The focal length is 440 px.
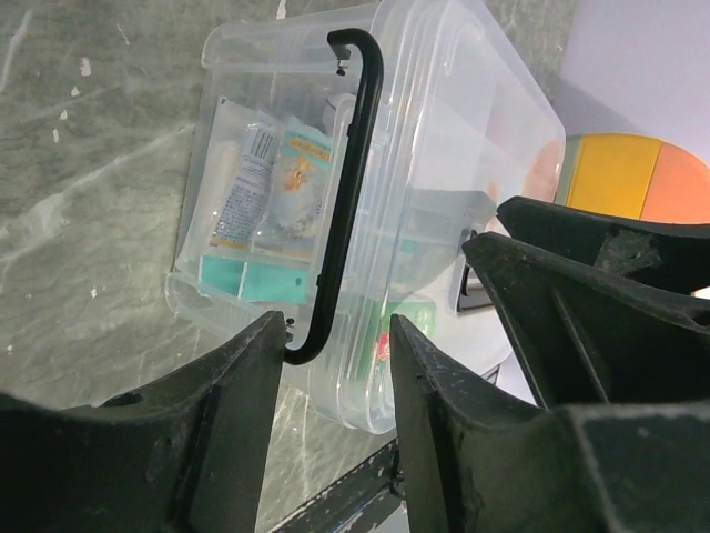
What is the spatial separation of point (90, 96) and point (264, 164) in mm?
82

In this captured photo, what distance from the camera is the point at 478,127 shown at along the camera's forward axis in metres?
0.195

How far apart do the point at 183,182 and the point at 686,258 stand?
0.236m

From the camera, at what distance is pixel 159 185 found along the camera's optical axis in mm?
214

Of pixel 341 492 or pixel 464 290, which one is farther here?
pixel 341 492

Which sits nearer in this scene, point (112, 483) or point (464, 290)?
point (112, 483)

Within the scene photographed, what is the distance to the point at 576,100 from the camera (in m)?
0.744

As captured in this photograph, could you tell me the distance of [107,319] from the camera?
8.27 inches

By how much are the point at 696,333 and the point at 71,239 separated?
23.9cm

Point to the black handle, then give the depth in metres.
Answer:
(346, 189), 0.135 metres

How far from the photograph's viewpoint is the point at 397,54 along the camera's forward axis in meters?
0.140

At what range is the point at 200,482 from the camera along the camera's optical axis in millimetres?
71

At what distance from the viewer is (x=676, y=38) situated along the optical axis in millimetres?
662

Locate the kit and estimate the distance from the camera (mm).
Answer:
(444,122), 164 mm

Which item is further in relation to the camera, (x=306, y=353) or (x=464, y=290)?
(x=464, y=290)

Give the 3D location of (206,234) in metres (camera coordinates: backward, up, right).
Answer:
(-0.226, 0.018, -0.077)

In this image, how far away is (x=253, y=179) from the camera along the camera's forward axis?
0.751 feet

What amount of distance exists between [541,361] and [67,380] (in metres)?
0.212

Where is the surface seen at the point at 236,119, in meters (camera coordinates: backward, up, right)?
(-0.221, 0.077, -0.060)
